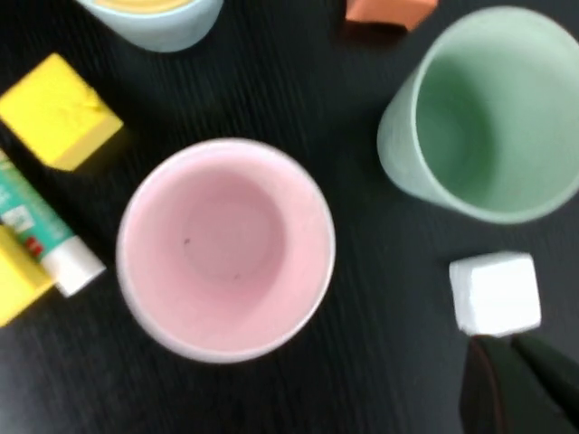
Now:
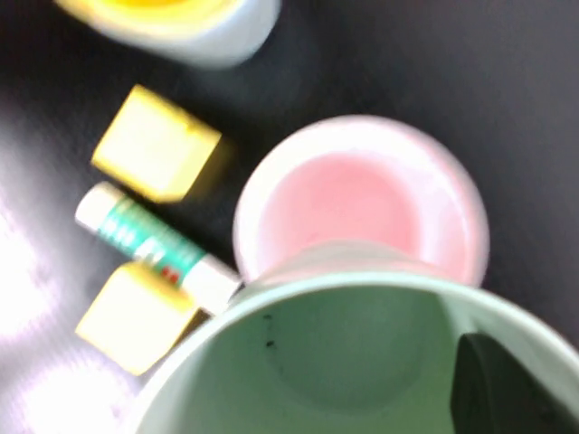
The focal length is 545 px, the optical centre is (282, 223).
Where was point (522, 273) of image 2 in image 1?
[352, 313]
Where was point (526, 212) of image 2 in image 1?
[366, 261]
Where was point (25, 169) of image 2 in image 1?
out of view
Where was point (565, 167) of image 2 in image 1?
[405, 232]
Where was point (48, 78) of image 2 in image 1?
out of view
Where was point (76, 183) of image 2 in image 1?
out of view
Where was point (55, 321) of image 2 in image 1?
out of view
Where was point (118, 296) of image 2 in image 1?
out of view
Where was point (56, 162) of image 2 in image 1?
out of view
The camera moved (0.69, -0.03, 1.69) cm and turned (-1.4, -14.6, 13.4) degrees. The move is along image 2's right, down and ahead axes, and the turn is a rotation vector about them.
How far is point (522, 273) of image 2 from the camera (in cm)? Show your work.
Same point in image 1: (352, 313)
Lens distortion: small
Corrected for the turn = (352, 313) rotated by (1.4, 14.6, -13.4) degrees = (519, 269)
Shift in y = 269 − 273 = -4 px, too small to triangulate
Depth by eye ≈ 26.2 cm
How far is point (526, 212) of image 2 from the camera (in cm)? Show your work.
Same point in image 1: (366, 261)
Lens distortion: small
Corrected for the turn = (366, 261) rotated by (1.4, 14.6, -13.4) degrees = (522, 211)
Shift in x = 522 − 526 = -4 px, too small to triangulate
Depth by eye ≈ 26.2 cm
